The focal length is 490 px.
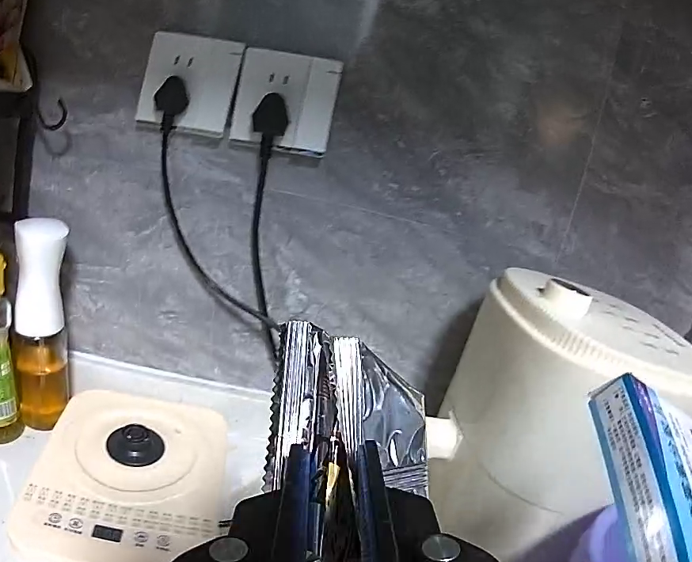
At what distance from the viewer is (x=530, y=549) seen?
0.30 metres

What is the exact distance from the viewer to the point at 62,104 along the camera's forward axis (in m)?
0.39

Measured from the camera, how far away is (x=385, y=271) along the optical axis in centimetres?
47.3

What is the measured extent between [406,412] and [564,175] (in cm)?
40.2

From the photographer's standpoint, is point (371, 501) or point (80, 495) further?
point (80, 495)

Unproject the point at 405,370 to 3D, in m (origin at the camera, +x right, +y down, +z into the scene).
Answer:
(0.064, 0.094, 0.510)

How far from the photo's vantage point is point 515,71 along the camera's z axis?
1.371 feet

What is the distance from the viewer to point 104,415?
0.42m

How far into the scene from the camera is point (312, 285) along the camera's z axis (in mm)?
472

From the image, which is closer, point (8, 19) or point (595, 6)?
point (8, 19)

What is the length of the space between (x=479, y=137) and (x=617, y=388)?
33.3 centimetres

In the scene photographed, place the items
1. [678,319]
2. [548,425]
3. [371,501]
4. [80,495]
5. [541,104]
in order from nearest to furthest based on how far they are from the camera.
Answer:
1. [371,501]
2. [548,425]
3. [80,495]
4. [541,104]
5. [678,319]

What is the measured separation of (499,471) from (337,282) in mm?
237

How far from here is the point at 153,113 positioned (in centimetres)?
39.8

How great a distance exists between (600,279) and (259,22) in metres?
0.43

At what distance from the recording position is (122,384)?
474 mm

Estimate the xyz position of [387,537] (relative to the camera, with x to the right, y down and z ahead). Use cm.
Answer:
(0.8, 4.6, 7.9)
